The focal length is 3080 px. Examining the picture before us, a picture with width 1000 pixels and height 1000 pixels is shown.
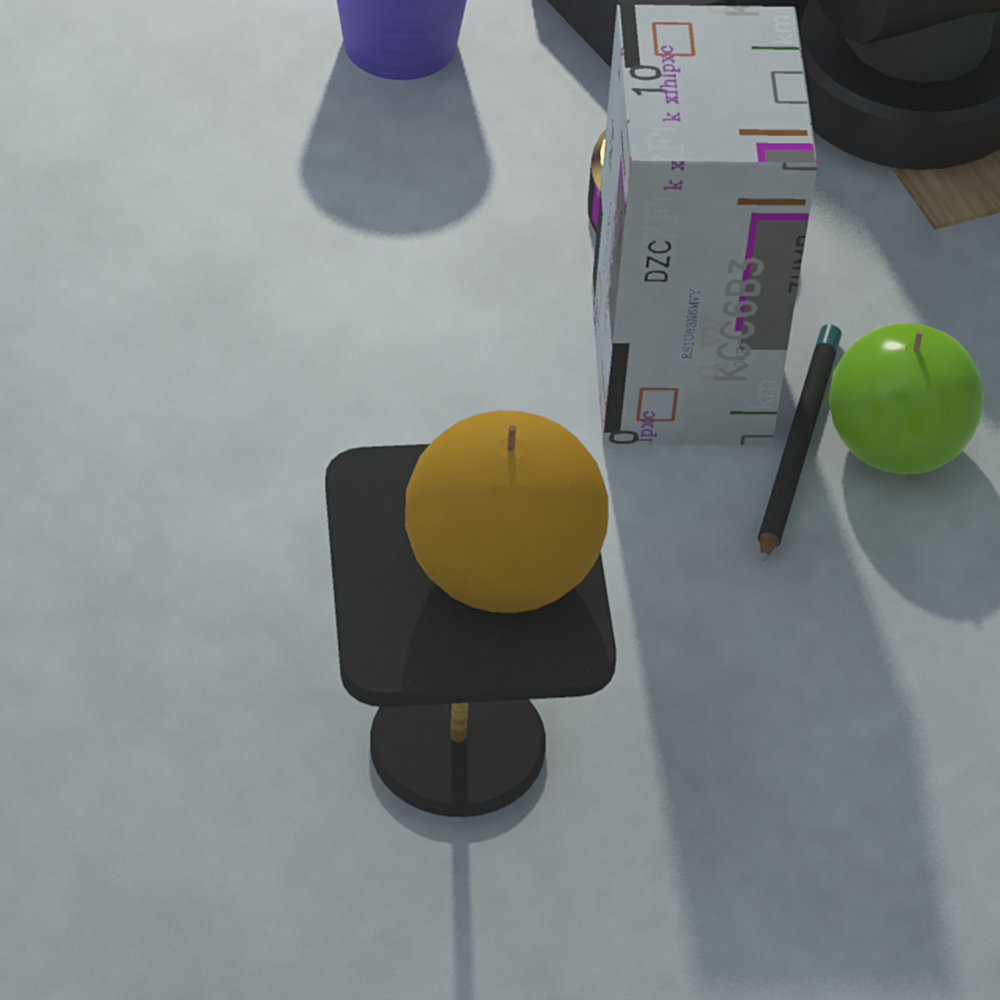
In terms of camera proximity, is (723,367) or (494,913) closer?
(494,913)

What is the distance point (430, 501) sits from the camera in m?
1.040

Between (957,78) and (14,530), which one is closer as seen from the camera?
(14,530)

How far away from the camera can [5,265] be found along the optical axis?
52.48 inches

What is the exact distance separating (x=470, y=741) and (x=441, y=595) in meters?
0.105

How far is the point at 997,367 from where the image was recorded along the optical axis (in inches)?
51.90

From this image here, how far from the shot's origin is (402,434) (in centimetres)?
127.8

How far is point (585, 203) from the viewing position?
4.508 ft

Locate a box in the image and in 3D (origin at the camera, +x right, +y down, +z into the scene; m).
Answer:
[700,223], at (0.077, -0.106, 1.184)

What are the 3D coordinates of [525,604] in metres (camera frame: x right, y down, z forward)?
(0.009, 0.036, 1.050)

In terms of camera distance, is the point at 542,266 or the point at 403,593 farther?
the point at 542,266

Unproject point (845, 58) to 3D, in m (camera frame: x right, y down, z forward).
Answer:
(0.156, -0.199, 1.389)

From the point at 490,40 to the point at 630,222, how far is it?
0.288m

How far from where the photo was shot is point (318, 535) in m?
1.240

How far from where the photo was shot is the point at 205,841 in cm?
114.0

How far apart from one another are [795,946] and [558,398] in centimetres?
28.2

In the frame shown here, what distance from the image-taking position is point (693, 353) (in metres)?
1.239

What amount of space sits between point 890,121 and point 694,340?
196 mm
